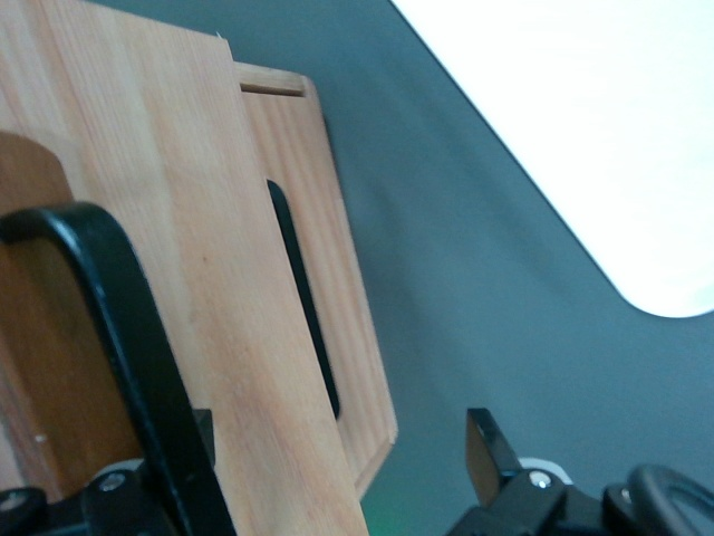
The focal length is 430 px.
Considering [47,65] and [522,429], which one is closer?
[47,65]

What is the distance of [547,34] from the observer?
0.276 m

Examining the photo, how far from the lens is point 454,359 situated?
0.375 meters

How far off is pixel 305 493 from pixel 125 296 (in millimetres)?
143

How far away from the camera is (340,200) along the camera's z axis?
1.243 feet

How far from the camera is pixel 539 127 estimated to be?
0.961 ft

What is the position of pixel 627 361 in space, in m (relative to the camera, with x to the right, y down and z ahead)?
(0.193, 0.068, 0.310)

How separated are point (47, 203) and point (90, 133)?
30 millimetres

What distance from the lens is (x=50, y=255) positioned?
4.70 inches

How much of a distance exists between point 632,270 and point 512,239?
0.081 m

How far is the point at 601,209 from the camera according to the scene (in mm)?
290

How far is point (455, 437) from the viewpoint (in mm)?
397

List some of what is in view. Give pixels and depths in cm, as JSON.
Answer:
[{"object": "black handle", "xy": [123, 334], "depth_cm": 9.8}]

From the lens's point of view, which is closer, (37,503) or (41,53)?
(37,503)

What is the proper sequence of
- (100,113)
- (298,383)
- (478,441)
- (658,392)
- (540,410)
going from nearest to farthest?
1. (478,441)
2. (100,113)
3. (298,383)
4. (658,392)
5. (540,410)

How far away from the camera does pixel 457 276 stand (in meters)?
0.352

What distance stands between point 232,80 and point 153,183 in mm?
73

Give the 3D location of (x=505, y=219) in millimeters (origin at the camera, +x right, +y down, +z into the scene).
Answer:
(108, -37, 322)
